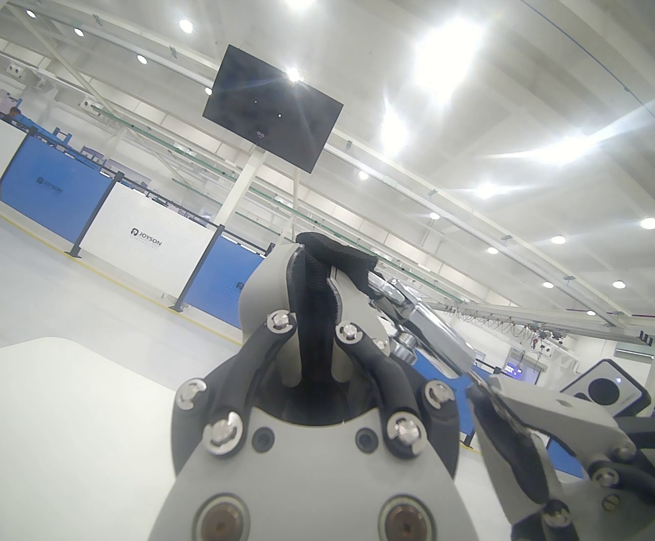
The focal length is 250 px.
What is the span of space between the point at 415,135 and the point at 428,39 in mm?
1321

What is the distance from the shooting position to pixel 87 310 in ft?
6.296

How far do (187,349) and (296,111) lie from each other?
3.218 m

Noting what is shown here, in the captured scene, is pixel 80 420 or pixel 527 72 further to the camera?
pixel 527 72

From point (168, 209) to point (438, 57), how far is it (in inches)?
163.93

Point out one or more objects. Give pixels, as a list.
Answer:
- lock (424,322)

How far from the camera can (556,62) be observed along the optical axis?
2714 mm

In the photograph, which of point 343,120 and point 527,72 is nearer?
point 527,72

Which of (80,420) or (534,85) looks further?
(534,85)

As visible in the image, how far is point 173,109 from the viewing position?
4.962m

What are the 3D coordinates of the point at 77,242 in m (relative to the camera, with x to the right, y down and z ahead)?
(-2.937, -0.345, 2.829)

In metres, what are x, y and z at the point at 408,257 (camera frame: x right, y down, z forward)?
(2.307, -0.329, 6.225)

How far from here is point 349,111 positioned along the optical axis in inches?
164.19

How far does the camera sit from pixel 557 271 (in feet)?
16.105

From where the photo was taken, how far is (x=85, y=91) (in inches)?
191.16

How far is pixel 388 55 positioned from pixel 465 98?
1290mm

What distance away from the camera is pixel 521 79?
9.898ft

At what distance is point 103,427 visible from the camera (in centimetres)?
36.0
